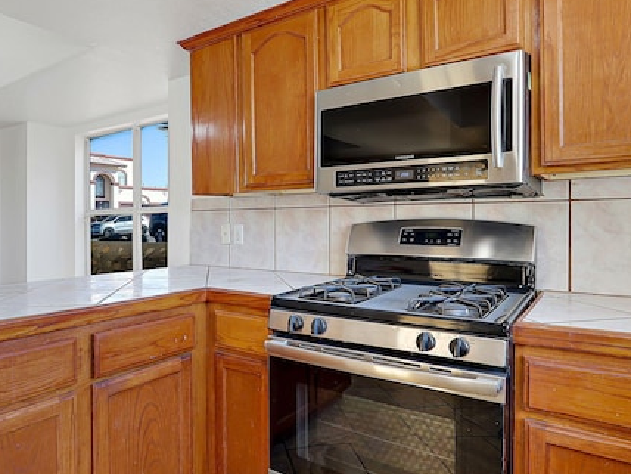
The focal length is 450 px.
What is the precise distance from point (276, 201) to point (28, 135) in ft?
10.4

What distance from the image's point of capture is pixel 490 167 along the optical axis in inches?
56.5

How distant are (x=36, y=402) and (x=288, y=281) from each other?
3.40 ft

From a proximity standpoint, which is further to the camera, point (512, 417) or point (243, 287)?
point (243, 287)

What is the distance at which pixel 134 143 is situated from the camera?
3.75 m

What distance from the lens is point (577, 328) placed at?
1132mm

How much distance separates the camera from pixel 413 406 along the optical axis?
51.2 inches

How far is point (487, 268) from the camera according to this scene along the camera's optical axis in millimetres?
1716

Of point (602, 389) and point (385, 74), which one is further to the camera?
point (385, 74)

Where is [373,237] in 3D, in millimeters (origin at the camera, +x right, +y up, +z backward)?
(251, 2, -1982)

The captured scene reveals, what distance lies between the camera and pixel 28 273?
13.9ft

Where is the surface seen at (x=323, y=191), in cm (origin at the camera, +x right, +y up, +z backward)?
(3, 18, -180)

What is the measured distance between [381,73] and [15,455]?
5.61 ft

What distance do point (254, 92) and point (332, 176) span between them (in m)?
0.63

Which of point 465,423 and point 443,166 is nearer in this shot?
point 465,423

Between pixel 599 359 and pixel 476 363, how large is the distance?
271mm

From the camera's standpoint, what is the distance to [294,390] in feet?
5.05

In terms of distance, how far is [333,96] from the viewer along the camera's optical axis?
5.84 feet

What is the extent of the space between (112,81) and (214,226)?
4.22ft

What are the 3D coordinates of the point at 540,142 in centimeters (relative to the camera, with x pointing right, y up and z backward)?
(71, 30, -145)

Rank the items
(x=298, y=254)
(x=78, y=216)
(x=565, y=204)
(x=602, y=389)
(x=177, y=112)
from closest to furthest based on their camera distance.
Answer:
(x=602, y=389), (x=565, y=204), (x=298, y=254), (x=177, y=112), (x=78, y=216)

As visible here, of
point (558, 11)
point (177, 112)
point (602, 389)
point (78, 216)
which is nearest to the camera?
point (602, 389)

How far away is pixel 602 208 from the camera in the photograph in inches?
62.6
